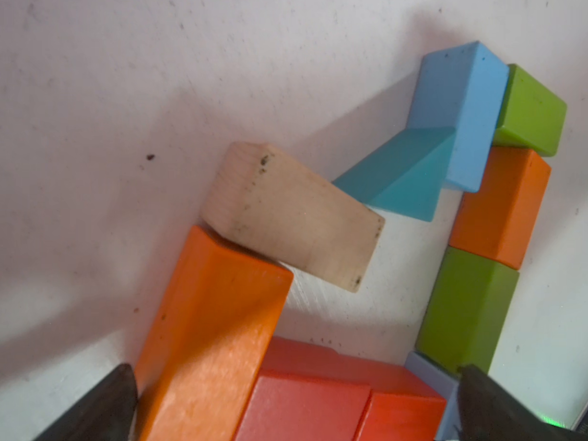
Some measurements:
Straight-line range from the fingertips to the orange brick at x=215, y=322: 2.8 cm.
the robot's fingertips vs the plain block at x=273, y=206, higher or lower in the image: Lower.
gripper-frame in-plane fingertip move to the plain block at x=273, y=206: 0.6 cm left and 4.2 cm up.
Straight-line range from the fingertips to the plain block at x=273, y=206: 4.9 cm.
